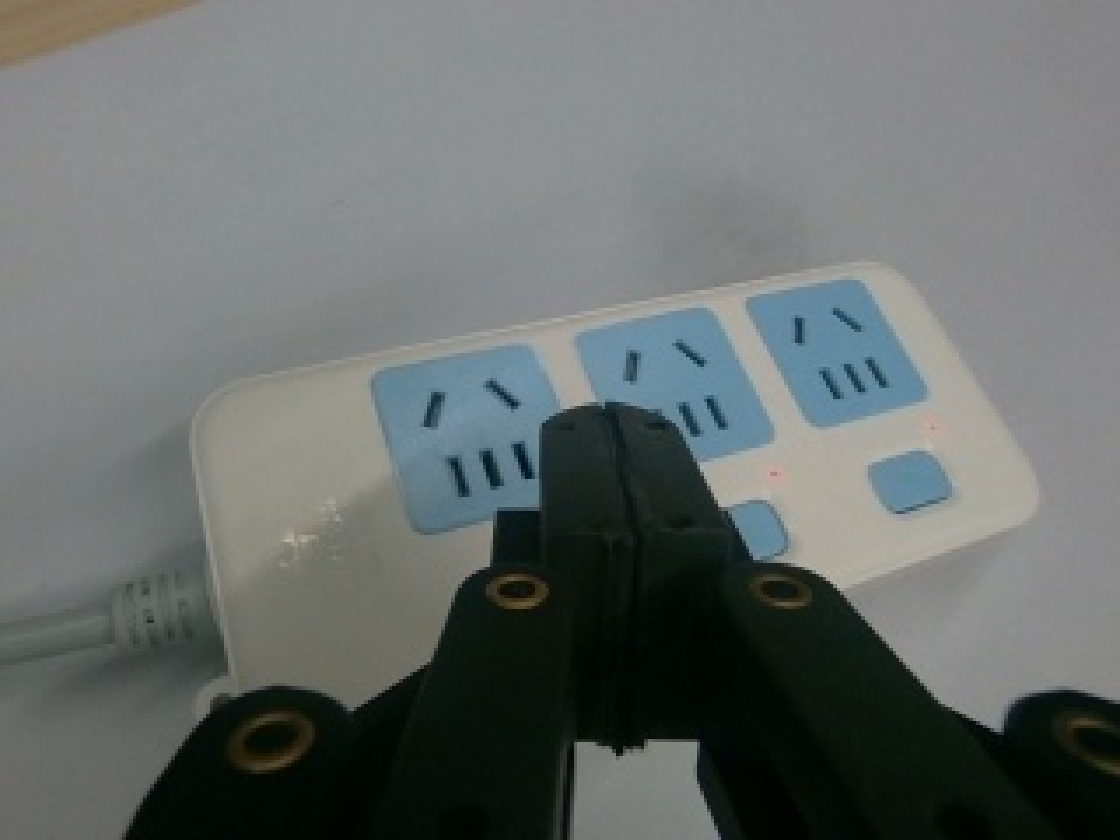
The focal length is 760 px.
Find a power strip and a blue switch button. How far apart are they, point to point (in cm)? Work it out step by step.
Power strip: pixel (365, 456), depth ~ 13.7 cm
Blue switch button: pixel (911, 484), depth ~ 15.7 cm
Gap in the image plane ~ 10.9 cm
Depth gap = 15.7 - 13.7 = 2.0 cm
Distance = sqrt(gap in the image plane**2 + depth gap**2) = sqrt(10.9**2 + 2.0**2) = 11.1 cm
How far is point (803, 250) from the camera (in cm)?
22.5
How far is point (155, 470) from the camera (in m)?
0.16
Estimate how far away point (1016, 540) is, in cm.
19.3
